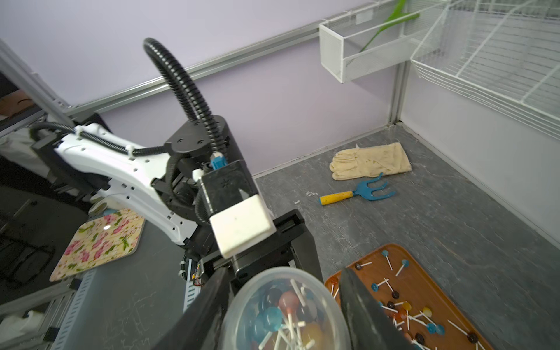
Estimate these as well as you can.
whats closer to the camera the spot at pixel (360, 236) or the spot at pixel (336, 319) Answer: the spot at pixel (336, 319)
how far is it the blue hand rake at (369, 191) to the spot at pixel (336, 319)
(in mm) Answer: 572 mm
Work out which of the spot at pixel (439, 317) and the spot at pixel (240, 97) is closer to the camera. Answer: the spot at pixel (439, 317)
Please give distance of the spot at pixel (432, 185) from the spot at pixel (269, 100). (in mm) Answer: 544 mm
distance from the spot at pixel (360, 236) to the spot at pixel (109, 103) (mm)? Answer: 756 mm
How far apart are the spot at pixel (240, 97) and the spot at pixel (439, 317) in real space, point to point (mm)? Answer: 689 mm
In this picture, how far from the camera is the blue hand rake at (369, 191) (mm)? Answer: 598 mm
